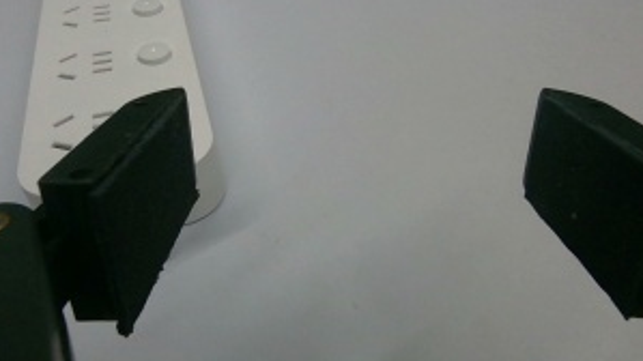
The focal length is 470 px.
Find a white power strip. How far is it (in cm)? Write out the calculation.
Location: (112, 50)
Opposite edges: (35, 63), (199, 83)
Span in the image = √((199 − 35)² + (83 − 63)²) = 165 px
Physical span ≈ 7.4 cm
Depth = focal length × physical span ÷ span in the image = 470 × 7.4 ÷ 165 = 21.1 cm
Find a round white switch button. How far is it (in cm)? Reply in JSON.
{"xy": [153, 54], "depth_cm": 20.6}
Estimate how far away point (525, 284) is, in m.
0.17
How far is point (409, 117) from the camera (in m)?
0.24
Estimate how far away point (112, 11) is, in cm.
23.4
